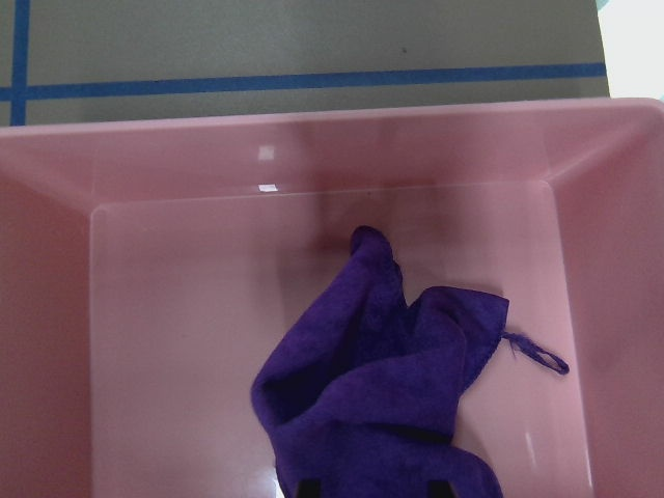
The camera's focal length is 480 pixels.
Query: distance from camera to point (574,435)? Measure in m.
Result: 0.296 meters
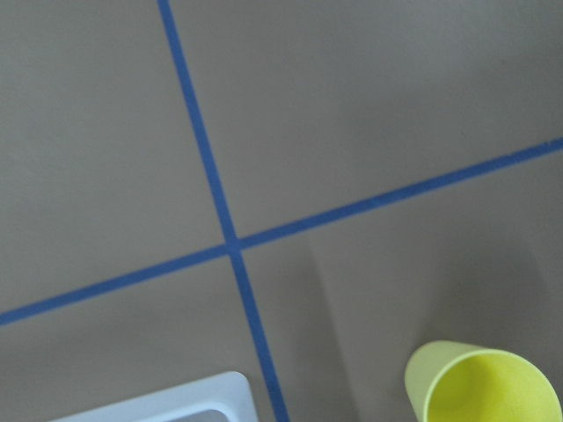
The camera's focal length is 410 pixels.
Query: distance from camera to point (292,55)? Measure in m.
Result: 0.345 meters
